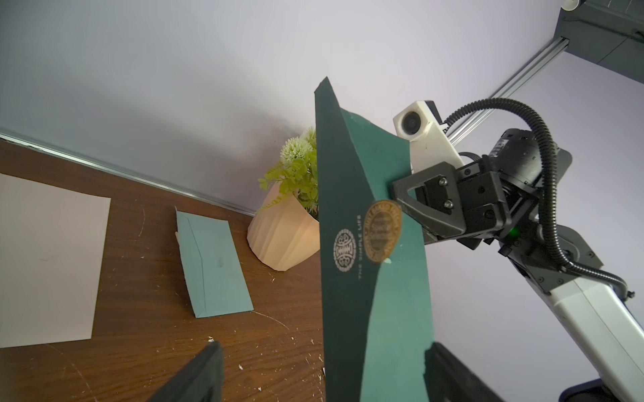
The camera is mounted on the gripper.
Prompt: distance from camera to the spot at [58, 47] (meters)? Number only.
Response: 0.295

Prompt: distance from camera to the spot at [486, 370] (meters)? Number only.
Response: 0.626

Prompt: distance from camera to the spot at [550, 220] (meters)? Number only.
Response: 0.188

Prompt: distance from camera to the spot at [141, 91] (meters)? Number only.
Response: 0.362

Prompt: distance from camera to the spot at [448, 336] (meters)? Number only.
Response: 0.689

